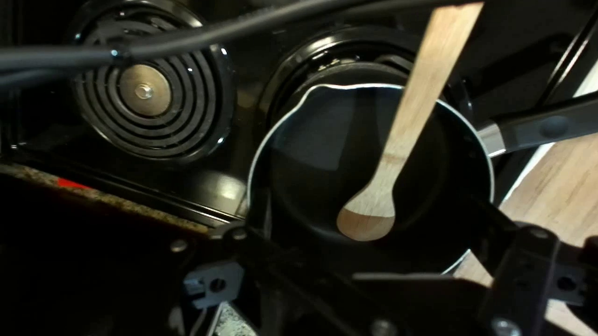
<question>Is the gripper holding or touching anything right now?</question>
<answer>Nothing that can be clearly seen</answer>
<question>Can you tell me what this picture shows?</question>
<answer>A wrist camera looks down at a black stovetop with coil burners, where a dark pot with a wooden utensil resting in it sits beside a light wood surface, with dark gripper parts in the foreground.</answer>
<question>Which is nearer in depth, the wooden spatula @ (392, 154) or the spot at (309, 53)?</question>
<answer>wooden spatula @ (392, 154)</answer>
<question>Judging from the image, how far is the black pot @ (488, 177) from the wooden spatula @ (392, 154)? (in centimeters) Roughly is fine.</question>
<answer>9</answer>
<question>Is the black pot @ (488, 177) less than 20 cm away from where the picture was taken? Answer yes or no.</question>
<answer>no</answer>
